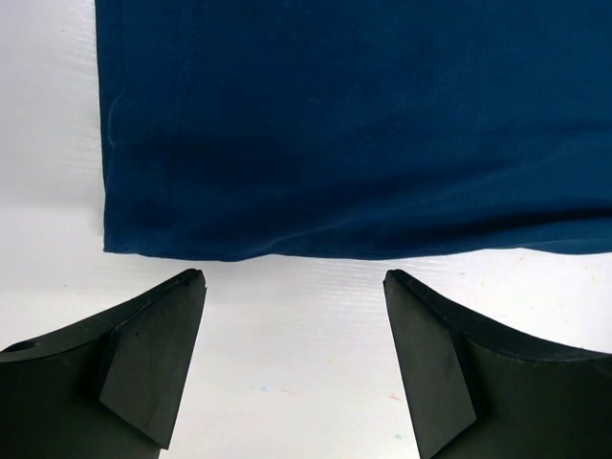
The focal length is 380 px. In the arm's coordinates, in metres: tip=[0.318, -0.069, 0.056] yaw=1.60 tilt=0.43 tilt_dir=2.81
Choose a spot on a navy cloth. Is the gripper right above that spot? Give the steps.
Navy cloth: at (307, 128)
Spot straight below the gripper: (284, 234)
Offset right in the image ≈ 0.012 m
Offset up in the image ≈ 0.050 m
Image right, in the arm's axes = (cos(yaw), sin(yaw)) = (cos(1.60), sin(1.60)) = (-0.029, 1.000)
Image up, in the arm's axes = (-sin(yaw), cos(yaw)) = (-1.000, -0.029)
Move = offset right × image right + offset up × image up = 0.012 × (-0.029, 1.000) + 0.050 × (-1.000, -0.029) = (-0.050, 0.011) m
Target = tip + move = (0.318, -0.069) + (-0.050, 0.011) = (0.268, -0.058) m
Distance to move = √((-0.050)² + 0.011²) = 0.051 m
Lined up (within 0.02 m)? 0.051 ≥ 0.02, so no
